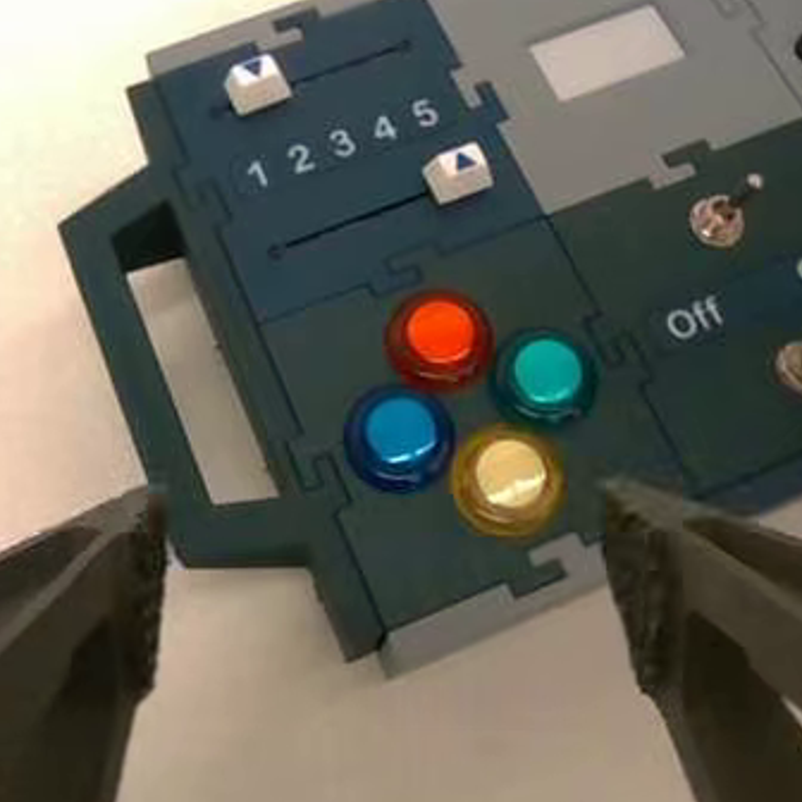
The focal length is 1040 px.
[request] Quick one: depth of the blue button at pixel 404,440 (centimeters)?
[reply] 30.2 centimeters
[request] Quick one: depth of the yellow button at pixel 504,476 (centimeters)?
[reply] 29.7 centimeters
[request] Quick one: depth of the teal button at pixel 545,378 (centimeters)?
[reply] 30.3 centimeters
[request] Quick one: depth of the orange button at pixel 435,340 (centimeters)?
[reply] 30.8 centimeters
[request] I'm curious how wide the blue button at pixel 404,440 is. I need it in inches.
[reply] 1.2 inches
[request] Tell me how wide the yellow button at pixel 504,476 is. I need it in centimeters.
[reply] 3.3 centimeters
